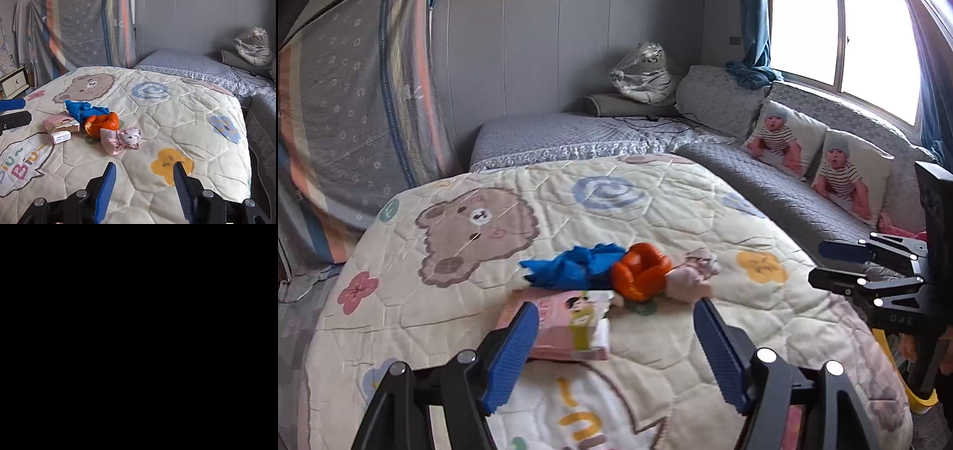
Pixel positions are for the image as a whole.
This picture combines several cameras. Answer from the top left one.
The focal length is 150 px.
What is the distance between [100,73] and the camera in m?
0.574

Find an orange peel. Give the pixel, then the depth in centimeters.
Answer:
(102,123), 25.9 centimeters

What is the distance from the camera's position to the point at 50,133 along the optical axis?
0.253 m

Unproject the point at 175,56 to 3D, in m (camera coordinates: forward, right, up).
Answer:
(1.409, 0.380, 0.573)

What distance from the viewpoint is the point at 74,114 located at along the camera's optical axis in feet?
0.956

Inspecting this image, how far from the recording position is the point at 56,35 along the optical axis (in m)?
1.545

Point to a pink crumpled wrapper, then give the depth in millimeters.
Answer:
[121,139], 230 millimeters

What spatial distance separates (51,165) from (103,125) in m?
0.119

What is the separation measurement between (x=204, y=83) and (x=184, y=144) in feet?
1.016

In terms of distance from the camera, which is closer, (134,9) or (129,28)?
(129,28)

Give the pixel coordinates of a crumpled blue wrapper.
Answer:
[82, 112]

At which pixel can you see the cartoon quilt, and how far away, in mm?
[169, 106], 343 mm

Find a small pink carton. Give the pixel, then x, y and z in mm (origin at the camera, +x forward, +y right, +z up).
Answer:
[62, 126], at (255, -144, -25)

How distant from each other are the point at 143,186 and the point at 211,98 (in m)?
0.298

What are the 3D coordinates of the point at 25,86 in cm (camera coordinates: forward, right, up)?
(207.7, -201.2, 51.1)

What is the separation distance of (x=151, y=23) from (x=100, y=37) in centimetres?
71.1

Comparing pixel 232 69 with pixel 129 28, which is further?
pixel 129 28

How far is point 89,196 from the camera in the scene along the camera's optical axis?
2.78 inches

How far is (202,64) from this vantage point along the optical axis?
1.274 meters

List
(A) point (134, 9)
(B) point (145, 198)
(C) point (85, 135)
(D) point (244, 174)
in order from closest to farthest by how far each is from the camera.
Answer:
1. (B) point (145, 198)
2. (D) point (244, 174)
3. (C) point (85, 135)
4. (A) point (134, 9)

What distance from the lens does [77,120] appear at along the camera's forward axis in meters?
0.291

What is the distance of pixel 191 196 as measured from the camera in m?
0.070
